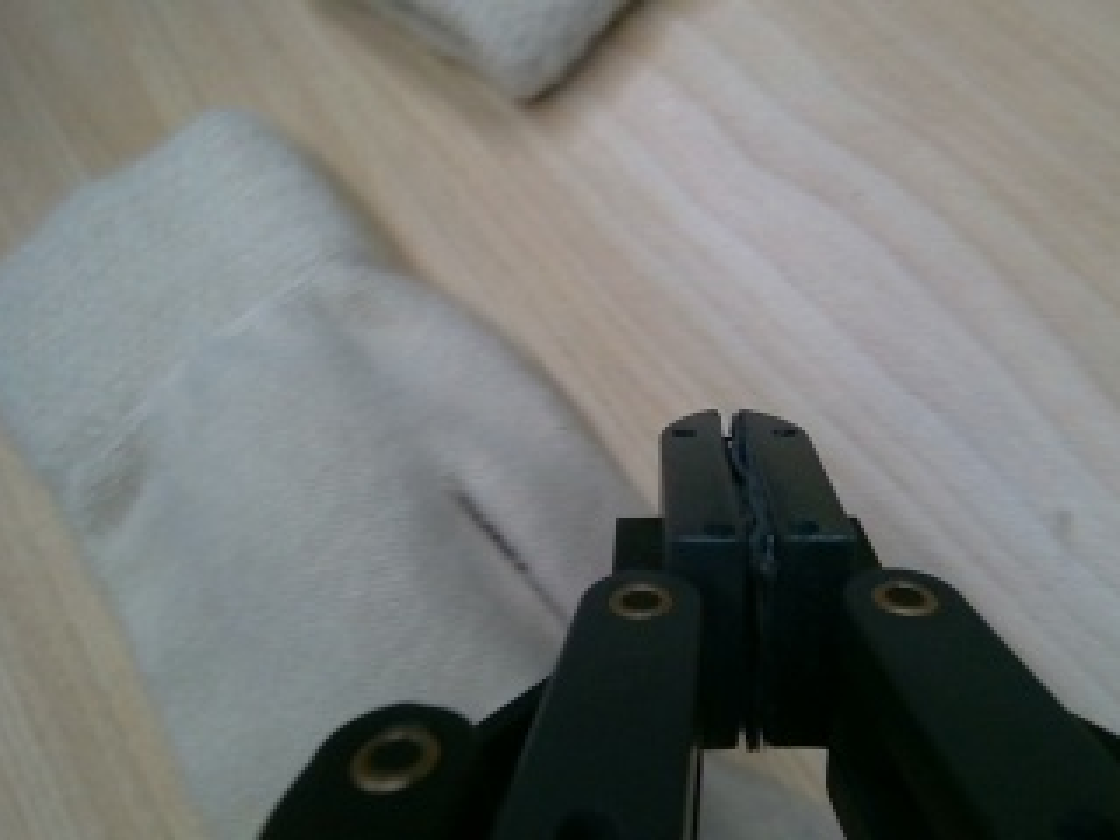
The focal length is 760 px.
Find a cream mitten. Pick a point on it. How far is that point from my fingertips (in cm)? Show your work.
Where the fingertips would meet: pixel (723, 464), depth ≈ 11.2 cm
Cream mitten: pixel (341, 495), depth ≈ 11.8 cm
Forward = object depth - fingertip depth = 11.8 - 11.2 = 0.6 cm
Right of the fingertips ≈ -5.9 cm
Down from the fingertips ≈ 0.5 cm
Straight-line distance = √(forward² + right² + down²) = √(0.6² + (-5.9)² + 0.5²) = 6.0 cm
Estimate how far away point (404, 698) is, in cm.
11.1
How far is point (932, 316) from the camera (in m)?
0.15
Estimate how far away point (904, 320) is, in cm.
15.0
